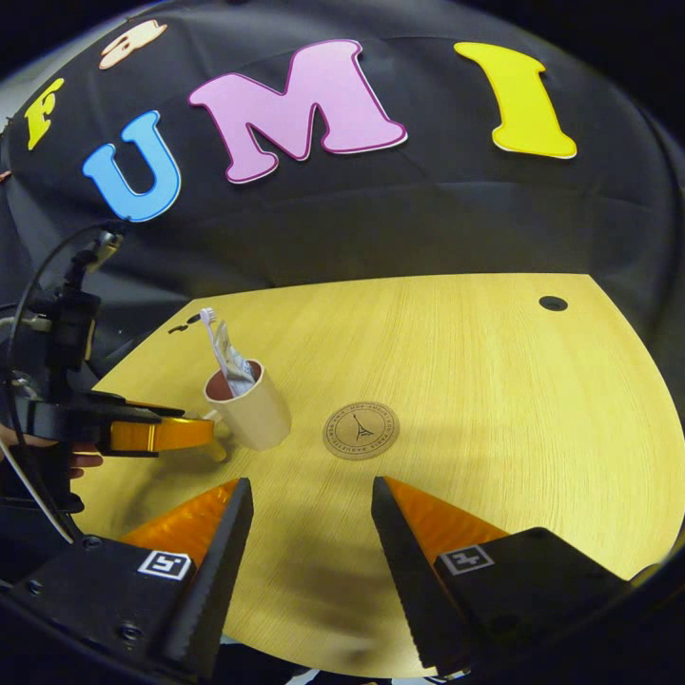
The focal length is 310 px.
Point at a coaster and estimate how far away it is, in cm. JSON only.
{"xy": [361, 426], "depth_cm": 32.8}
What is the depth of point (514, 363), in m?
0.319
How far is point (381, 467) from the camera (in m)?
0.274
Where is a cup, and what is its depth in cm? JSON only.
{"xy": [254, 412], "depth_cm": 31.8}
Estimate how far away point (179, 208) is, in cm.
62.0
